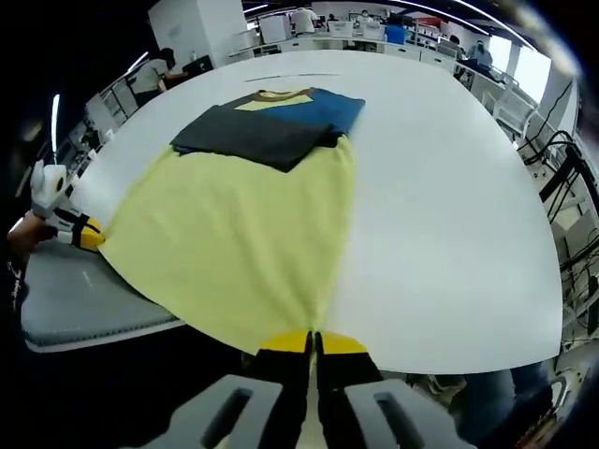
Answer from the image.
In camera coordinates, the spot at pixel x=285, y=152 has a depth of 8.2in.
The spot at pixel x=357, y=206 lies at roughly 6.6in from the camera.
Looking at the spot at pixel x=373, y=370 and the spot at pixel x=440, y=220, the camera sits closer to the spot at pixel x=373, y=370.
